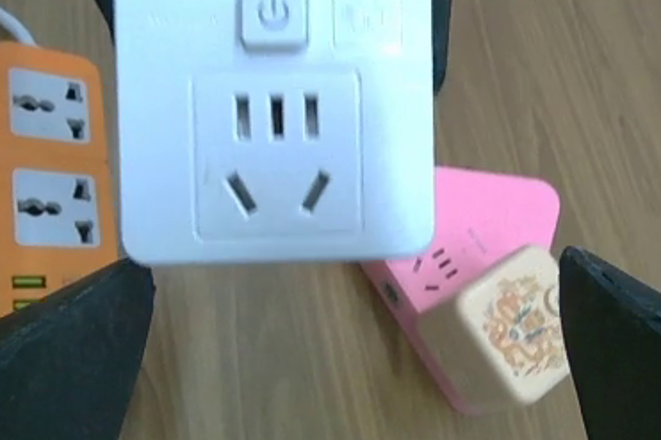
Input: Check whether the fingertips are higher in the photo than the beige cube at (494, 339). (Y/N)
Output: Y.
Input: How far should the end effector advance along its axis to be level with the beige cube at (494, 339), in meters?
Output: Around 0.057 meters forward.
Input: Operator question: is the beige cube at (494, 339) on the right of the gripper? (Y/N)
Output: Y
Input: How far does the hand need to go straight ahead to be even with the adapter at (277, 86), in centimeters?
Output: About 1.5 centimeters along the axis.
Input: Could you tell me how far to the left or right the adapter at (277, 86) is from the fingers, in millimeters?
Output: From here, 13 millimeters to the left.
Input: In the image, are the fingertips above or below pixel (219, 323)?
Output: In the image, the fingertips are above pixel (219, 323).
